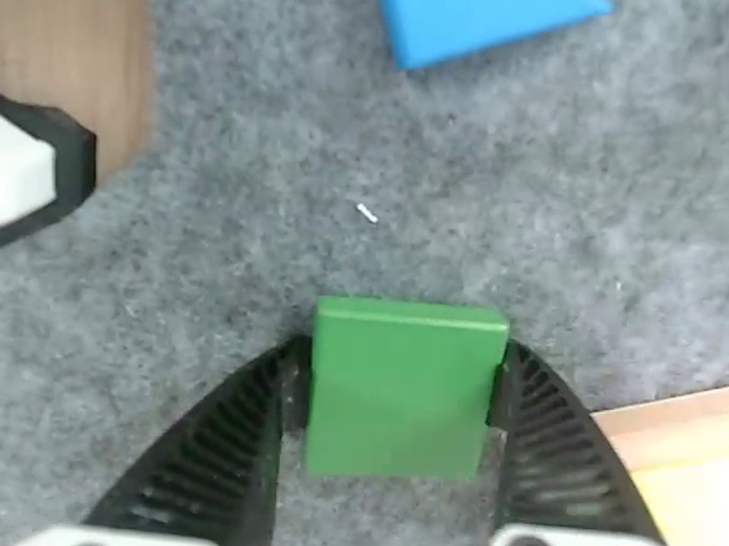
Check if the green square near (402, 387) is closer to camera than the blue triangle near (480, 0). (yes/no) no
How far apart are the surface at (449, 237) and the green square near (402, 387) in real space, point to point (inches)? Digits only. 1.2
Taking depth into account, what's the distance between the surface at (391, 100) and the blue triangle near (480, 0) (inches)? Digits only. 0.9
Which sits in front relative to the camera, the surface at (710, 5) or the surface at (5, 536)? surface at (710, 5)
Less than 2 inches from the camera: is that where the surface at (182, 17) is? (yes/no) no
Find the real distance, not the image one, between the surface at (182, 17) and the surface at (5, 536). [inches] Digits only. 4.9
